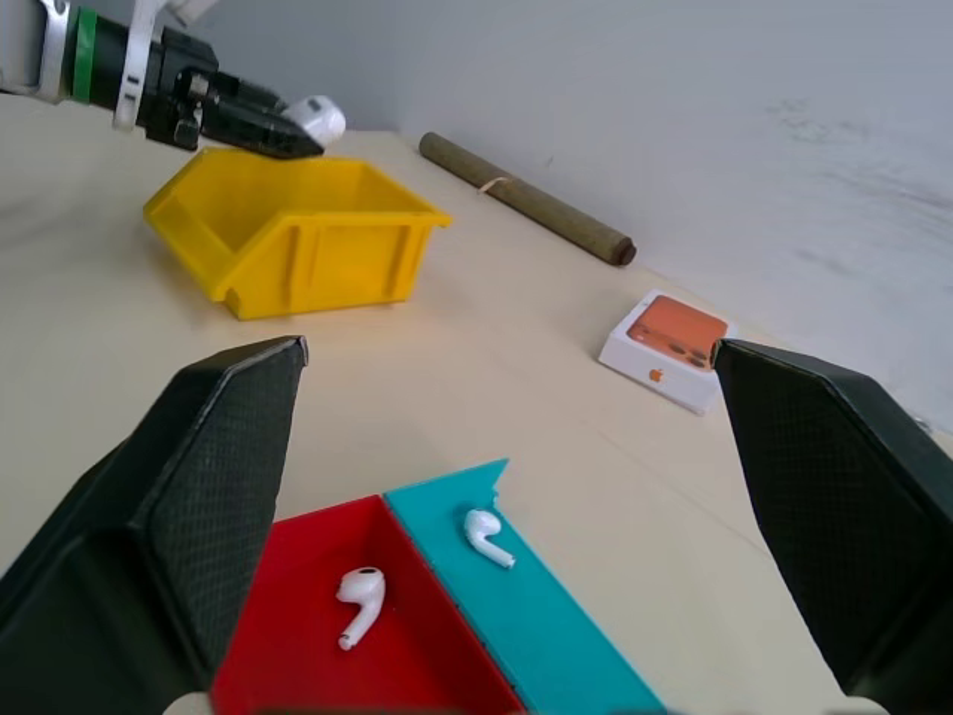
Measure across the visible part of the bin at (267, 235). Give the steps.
Real span ≈ 19.2 cm
Endpoints: (154, 227), (425, 248)
Span in the image = √((425 - 154)² + (248 - 227)²) = 272 px
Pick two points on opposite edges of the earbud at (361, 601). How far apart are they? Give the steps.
Real span ≈ 2.8 cm
Endpoints: (361, 568), (361, 638)
Span in the image = 638 - 568 = 70 px
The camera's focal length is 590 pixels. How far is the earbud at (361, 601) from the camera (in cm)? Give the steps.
Distance = focal length · real span / span in the image = 590 · 2.8 / 70 = 23.6 cm
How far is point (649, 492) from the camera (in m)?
0.385
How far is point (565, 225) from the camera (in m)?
0.817
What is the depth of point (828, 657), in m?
0.070
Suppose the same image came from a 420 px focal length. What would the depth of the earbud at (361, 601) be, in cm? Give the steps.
Distance = focal length · real span / span in the image = 420 · 2.8 / 70 = 16.8 cm
